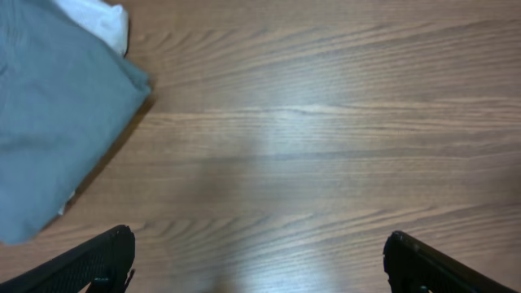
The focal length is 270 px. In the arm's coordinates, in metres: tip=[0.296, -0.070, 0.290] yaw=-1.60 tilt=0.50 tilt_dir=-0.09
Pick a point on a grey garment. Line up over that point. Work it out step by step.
Grey garment: pixel (57, 114)
Spot straight below the gripper: (254, 177)
Offset right in the picture ~ -0.250 m
Offset up in the picture ~ 0.083 m
Picture right, in the arm's axes = (cos(yaw), sin(yaw)) = (cos(-1.60), sin(-1.60)) = (-0.029, -1.000)
Picture up, in the arm's axes = (-sin(yaw), cos(yaw)) = (1.000, -0.029)
Move = offset right * picture right + offset up * picture up = -0.250 * (-0.029, -1.000) + 0.083 * (1.000, -0.029) = (0.090, 0.248) m
New position = tip + move = (0.296, -0.070) + (0.090, 0.248) = (0.386, 0.178) m
Distance to move = sqrt(0.090**2 + 0.248**2) = 0.264 m
Lined up already (within 0.02 m)? 0.264 >= 0.02, so no
